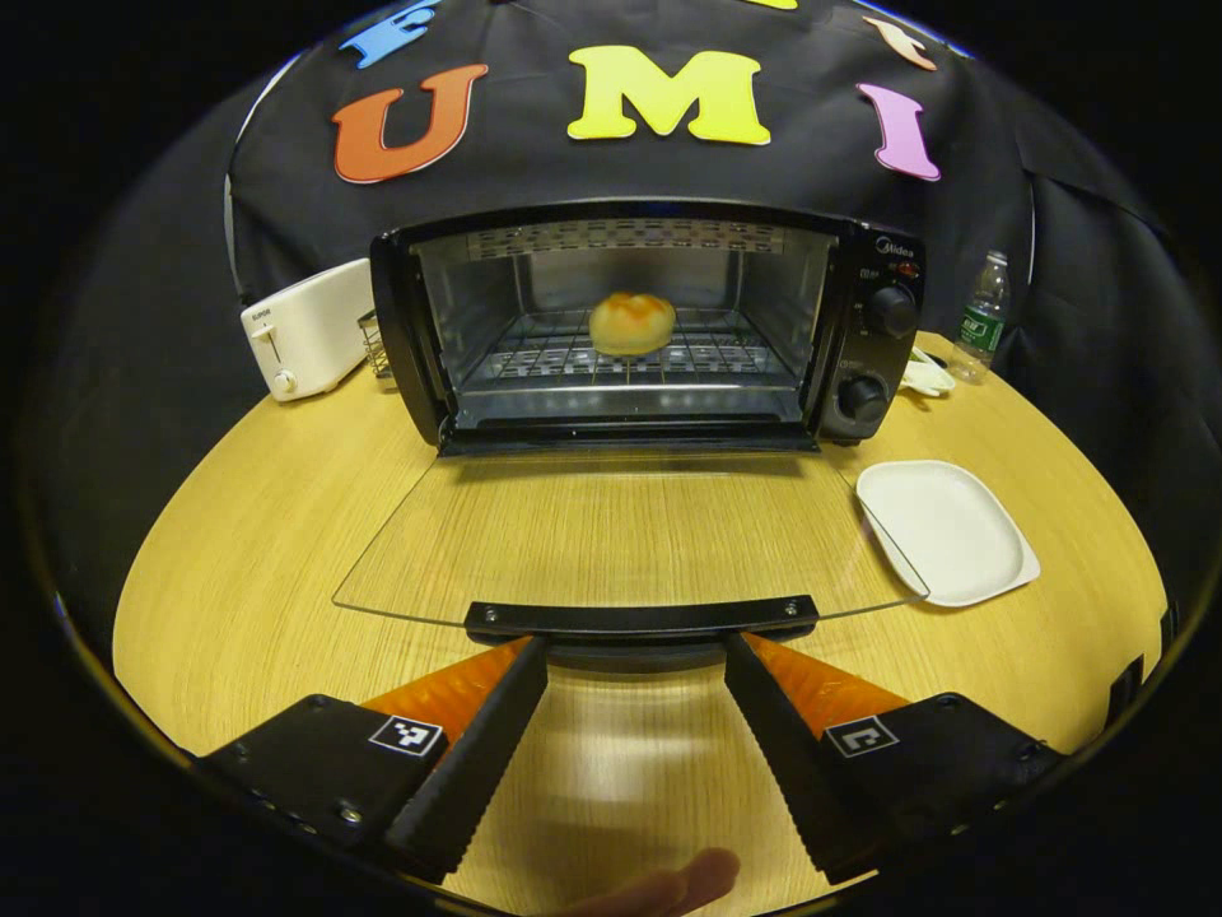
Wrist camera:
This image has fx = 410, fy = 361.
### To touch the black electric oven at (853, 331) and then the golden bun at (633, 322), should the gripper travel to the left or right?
left

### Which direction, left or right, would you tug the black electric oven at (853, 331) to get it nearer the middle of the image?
left

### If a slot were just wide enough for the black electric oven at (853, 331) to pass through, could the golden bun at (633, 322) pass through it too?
yes

